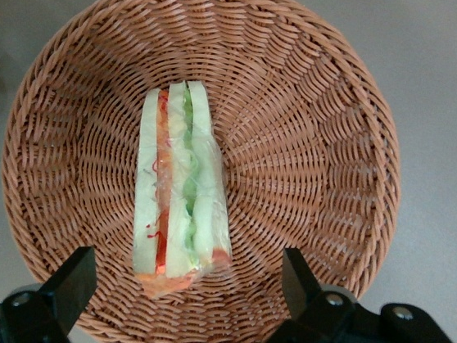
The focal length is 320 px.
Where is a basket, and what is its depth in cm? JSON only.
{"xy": [305, 129], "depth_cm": 25.8}
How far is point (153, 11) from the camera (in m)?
0.232
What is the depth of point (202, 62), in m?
0.262
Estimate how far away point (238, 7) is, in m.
0.224
